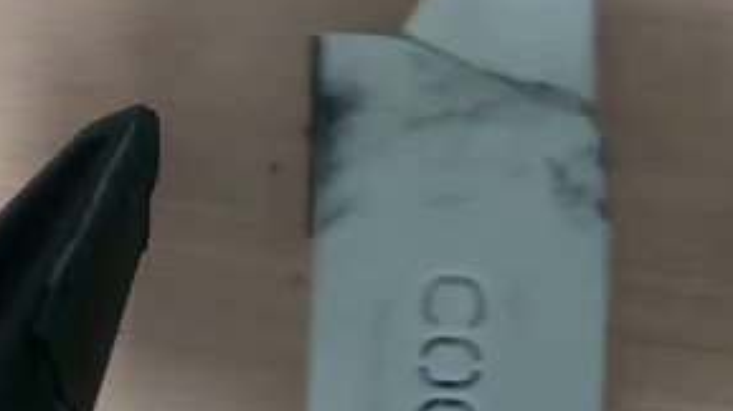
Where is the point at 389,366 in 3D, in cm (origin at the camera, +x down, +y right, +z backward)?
(2.4, 0.4, -12.5)

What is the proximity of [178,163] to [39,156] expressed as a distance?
1.00 inches

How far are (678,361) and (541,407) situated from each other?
0.033 meters

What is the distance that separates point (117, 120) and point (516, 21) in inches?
2.45

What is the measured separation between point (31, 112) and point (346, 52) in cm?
6.3

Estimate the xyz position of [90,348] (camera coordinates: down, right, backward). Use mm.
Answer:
(17, -33, -103)

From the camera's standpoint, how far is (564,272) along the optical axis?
12.5 centimetres

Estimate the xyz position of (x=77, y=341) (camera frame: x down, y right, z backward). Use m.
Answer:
(0.016, -0.033, -0.099)

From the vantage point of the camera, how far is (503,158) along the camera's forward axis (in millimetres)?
125

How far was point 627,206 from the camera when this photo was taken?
14.4 centimetres

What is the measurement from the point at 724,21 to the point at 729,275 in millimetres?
46

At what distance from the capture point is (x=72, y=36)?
15.2cm

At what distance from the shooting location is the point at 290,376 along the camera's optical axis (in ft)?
0.480

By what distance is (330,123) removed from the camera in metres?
0.126

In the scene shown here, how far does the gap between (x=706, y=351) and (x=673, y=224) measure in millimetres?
23

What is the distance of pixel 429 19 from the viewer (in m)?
0.129

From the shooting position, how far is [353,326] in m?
0.125

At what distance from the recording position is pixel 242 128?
149 mm
